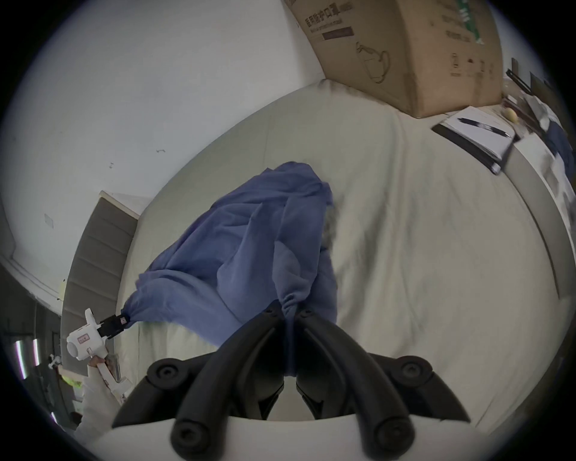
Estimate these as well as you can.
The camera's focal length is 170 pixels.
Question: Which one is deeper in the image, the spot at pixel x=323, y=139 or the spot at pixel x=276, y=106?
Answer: the spot at pixel x=276, y=106

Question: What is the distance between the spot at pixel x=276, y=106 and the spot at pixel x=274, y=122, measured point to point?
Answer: 188 mm

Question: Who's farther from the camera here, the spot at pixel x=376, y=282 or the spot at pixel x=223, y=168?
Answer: the spot at pixel x=223, y=168

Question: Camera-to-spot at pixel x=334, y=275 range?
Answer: 200 mm

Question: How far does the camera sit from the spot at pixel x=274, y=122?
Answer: 496 mm

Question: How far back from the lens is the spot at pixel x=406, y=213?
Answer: 190 mm

